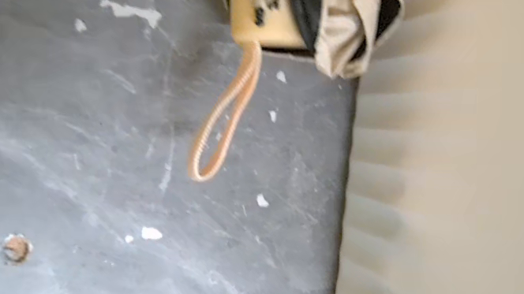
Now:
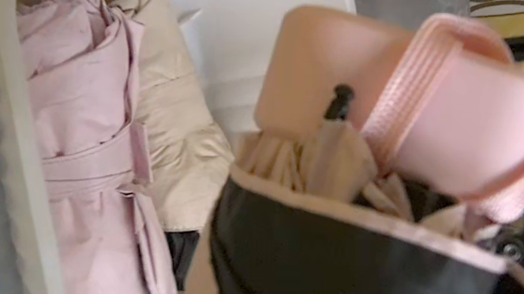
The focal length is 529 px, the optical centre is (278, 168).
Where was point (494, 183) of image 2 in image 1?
moved
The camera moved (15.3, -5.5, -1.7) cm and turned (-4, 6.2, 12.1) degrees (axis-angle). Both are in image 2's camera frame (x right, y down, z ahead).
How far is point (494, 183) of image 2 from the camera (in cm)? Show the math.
Same point in image 1: it moved, so can't triangulate
Depth ≈ 8.4 cm
